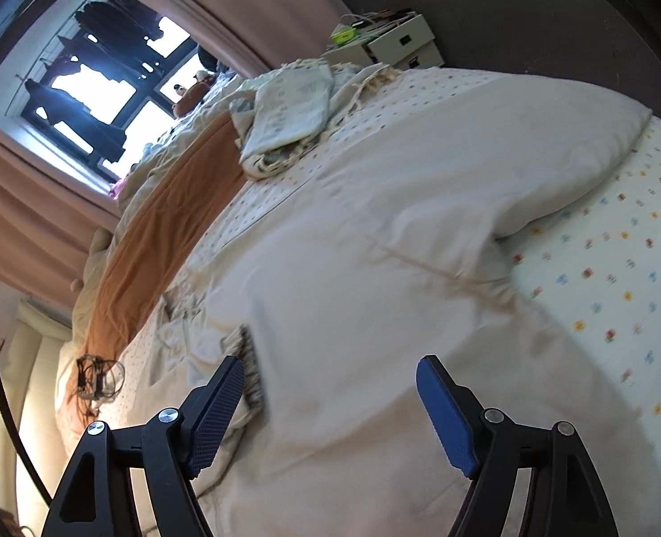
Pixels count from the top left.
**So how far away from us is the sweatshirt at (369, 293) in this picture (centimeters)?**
approximately 22.1 centimeters

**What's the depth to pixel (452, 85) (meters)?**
approximately 0.319 meters

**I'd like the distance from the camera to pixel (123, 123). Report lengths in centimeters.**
approximately 151.5 centimeters

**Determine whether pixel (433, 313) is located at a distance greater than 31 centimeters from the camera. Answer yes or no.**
no

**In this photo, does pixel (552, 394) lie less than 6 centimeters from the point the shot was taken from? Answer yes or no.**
no

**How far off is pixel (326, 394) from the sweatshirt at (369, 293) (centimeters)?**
approximately 8.7 centimeters

